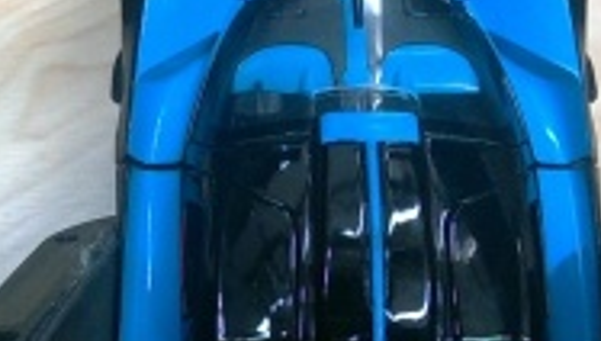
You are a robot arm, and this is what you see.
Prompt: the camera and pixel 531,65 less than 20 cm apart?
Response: Yes.

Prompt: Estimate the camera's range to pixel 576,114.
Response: 8.7 cm.

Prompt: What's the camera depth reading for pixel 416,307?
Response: 7.5 cm.

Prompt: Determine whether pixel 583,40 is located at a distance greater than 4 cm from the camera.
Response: Yes.

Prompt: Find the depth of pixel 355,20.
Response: 8.7 cm.

